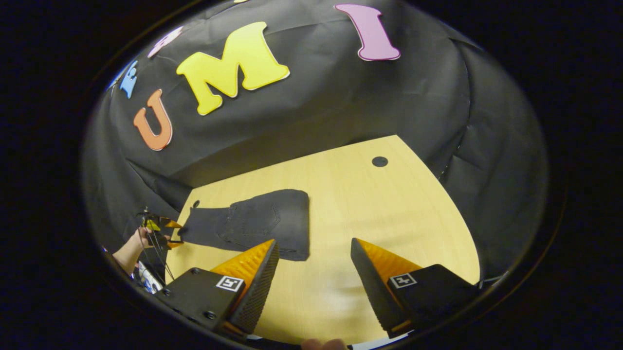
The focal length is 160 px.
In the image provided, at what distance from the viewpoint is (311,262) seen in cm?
32.0

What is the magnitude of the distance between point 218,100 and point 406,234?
0.726 meters

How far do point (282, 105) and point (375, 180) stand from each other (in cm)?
40.6

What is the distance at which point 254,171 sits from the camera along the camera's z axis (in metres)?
0.671

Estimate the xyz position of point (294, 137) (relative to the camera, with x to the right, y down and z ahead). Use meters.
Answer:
(-0.065, -0.171, 0.555)

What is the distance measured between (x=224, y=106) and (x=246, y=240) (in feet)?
1.634

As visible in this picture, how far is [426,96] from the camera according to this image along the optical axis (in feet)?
1.347

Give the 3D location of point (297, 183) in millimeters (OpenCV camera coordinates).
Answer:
(-53, 17, 545)

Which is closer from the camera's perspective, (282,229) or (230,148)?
(282,229)

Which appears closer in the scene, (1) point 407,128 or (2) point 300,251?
(2) point 300,251

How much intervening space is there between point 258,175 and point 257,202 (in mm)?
242

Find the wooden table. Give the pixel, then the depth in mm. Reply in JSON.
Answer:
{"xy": [390, 218], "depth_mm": 348}

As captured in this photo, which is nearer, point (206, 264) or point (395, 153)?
point (206, 264)

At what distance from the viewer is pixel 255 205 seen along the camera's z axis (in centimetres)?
42.6

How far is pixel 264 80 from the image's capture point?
38.4cm

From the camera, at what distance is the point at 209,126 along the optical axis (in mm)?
479

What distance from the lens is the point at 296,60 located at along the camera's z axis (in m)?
0.345

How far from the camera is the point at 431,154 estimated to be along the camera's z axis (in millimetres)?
604
